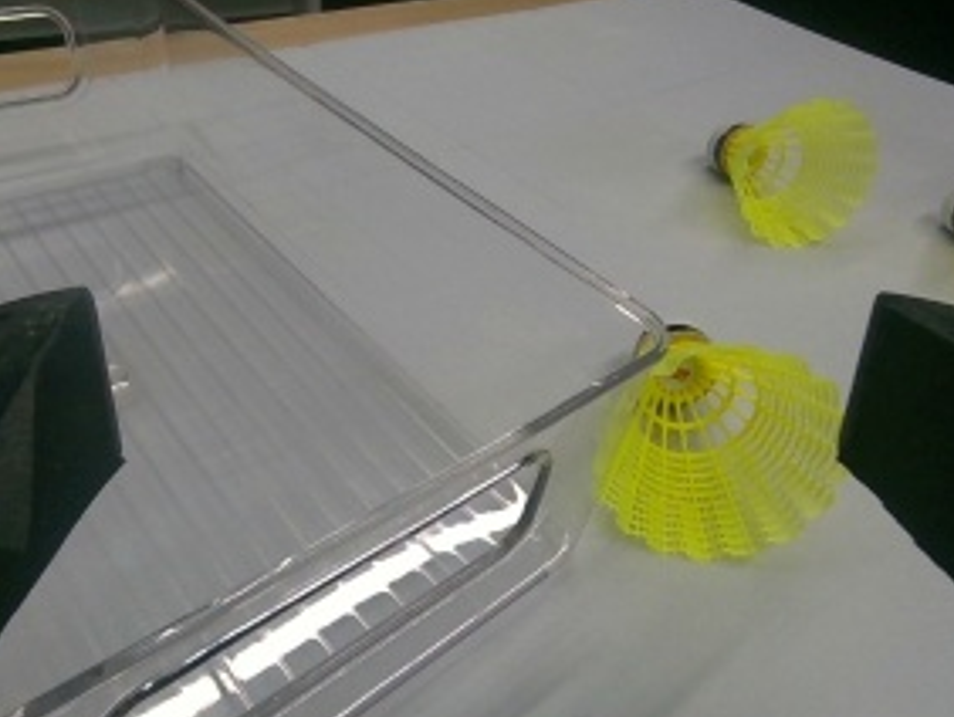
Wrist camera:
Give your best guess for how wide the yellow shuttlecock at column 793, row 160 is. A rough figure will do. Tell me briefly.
Approximately 61 mm.
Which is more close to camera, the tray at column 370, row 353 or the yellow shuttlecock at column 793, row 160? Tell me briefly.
Looks like the tray.
